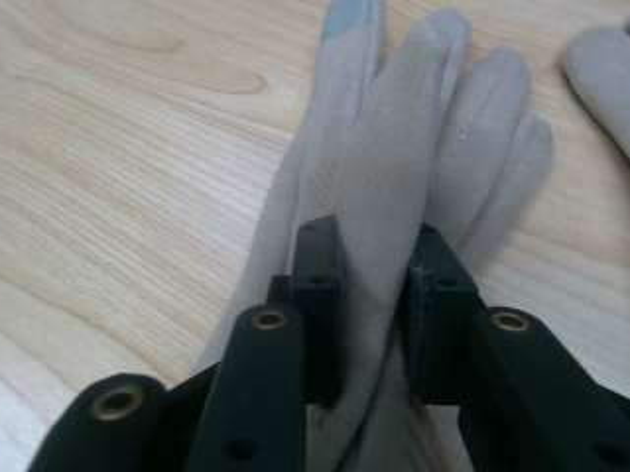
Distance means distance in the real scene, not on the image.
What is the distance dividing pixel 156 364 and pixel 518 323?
87mm

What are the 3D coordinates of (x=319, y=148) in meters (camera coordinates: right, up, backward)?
(0.001, 0.024, -0.118)

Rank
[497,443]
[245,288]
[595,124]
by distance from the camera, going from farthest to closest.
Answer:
1. [595,124]
2. [245,288]
3. [497,443]

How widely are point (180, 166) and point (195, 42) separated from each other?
6.2 centimetres

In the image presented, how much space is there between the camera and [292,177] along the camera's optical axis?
124 mm

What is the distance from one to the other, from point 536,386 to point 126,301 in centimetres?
10.3

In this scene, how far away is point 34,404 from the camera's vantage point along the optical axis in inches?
4.22

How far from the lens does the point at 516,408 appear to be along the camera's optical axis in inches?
2.13

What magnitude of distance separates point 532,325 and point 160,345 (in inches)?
3.50

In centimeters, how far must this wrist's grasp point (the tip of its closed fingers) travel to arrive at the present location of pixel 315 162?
3.1

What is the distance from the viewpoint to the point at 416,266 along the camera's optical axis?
3.27 inches

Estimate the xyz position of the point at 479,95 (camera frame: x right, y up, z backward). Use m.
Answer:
(0.050, 0.043, -0.129)

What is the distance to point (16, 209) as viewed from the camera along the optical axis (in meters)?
0.135

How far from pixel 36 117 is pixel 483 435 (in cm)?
17.0

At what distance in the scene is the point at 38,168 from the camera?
0.142 m

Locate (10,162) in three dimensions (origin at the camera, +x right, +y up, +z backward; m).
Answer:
(-0.102, 0.025, -0.144)

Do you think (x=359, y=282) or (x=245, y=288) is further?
(x=245, y=288)

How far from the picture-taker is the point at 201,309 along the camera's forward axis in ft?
0.383

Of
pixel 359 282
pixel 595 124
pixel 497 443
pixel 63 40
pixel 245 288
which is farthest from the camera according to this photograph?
pixel 63 40

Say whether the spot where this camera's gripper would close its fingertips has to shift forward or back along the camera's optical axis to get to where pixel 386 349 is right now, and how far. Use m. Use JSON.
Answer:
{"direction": "back", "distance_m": 0.025}

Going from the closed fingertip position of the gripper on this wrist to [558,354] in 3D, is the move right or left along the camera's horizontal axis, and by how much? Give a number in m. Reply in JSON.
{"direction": "right", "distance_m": 0.025}

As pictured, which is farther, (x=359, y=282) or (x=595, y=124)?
(x=595, y=124)

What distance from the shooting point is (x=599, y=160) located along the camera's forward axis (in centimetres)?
13.4

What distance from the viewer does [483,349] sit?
0.066 metres

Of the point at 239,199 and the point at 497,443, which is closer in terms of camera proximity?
the point at 497,443

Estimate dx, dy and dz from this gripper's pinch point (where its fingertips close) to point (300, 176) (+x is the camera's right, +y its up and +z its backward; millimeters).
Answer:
(-15, 25, -8)
